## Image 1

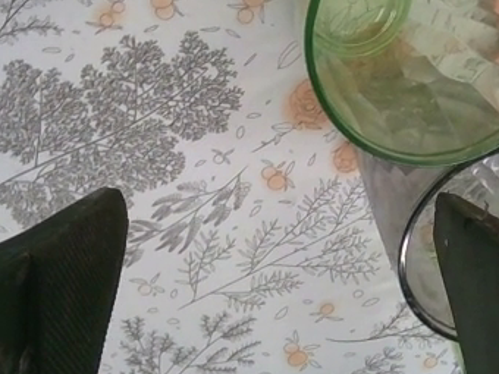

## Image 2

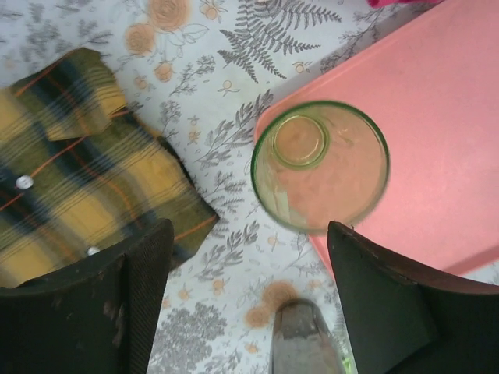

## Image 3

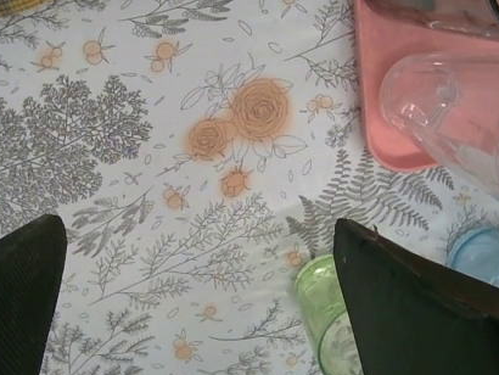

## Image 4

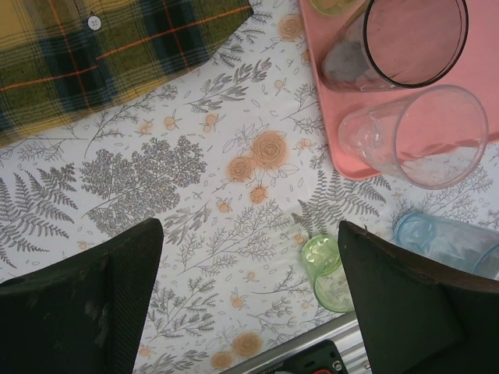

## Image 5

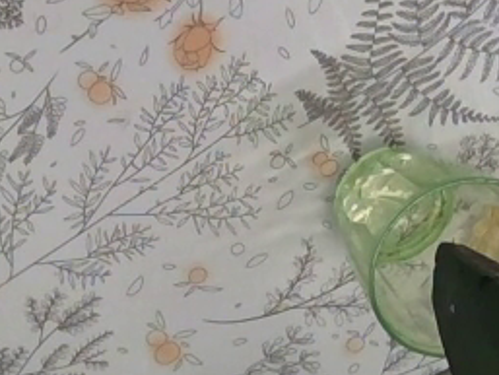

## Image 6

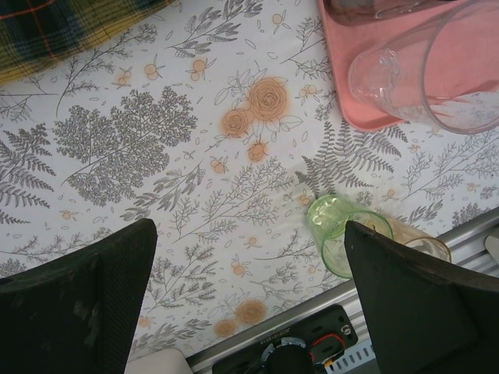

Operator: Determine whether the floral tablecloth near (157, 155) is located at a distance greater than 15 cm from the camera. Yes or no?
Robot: yes
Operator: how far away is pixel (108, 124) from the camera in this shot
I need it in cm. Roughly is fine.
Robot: approx. 31 cm
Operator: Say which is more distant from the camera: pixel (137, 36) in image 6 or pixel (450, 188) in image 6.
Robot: pixel (450, 188) in image 6
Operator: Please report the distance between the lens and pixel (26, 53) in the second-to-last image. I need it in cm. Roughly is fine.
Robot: approx. 31 cm
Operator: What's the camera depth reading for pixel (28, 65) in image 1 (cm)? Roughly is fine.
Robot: approx. 30 cm
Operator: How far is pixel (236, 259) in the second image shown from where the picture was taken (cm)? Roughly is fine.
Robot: approx. 36 cm
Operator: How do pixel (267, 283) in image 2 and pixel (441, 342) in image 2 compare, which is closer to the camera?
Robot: pixel (441, 342) in image 2
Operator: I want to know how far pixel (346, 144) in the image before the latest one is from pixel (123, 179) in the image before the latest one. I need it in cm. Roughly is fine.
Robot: approx. 10 cm
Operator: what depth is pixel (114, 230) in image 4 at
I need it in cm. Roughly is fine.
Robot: approx. 37 cm
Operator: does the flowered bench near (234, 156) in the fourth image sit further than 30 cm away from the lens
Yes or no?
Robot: yes
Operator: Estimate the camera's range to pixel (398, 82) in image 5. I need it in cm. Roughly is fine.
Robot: approx. 35 cm
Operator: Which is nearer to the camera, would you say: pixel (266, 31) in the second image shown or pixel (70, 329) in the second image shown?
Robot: pixel (70, 329) in the second image shown
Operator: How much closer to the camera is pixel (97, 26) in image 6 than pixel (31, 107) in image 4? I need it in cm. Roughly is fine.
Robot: 4 cm
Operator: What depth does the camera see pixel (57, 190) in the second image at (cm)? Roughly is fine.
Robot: approx. 30 cm
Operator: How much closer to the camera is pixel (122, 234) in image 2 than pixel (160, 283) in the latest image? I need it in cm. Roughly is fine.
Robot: 5 cm
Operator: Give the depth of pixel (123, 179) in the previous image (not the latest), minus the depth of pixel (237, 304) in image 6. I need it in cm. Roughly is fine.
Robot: -5 cm
